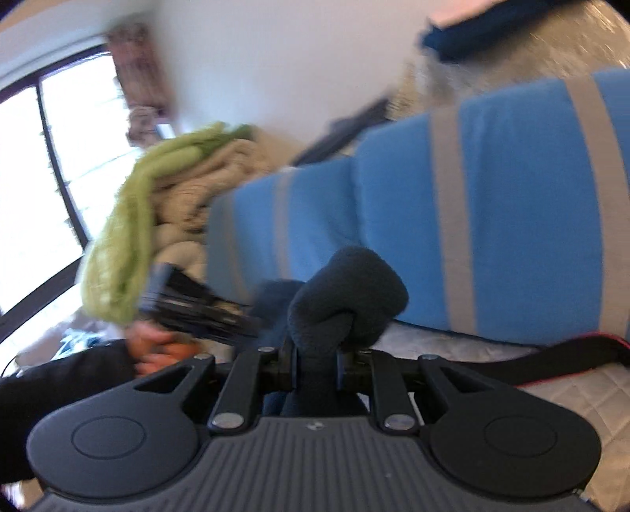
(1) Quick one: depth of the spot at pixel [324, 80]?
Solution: Estimated at 0.770 m.
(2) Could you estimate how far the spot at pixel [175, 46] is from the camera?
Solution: 1.144 m from the camera.
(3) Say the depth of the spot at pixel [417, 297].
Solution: The camera is 0.446 m from the spot at pixel [417, 297].
